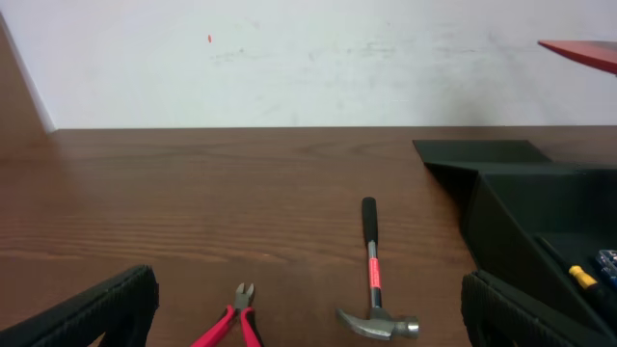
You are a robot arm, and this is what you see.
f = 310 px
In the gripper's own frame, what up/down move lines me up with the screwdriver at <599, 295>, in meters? 0.133 down
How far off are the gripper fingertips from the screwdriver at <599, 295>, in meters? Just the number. 0.300
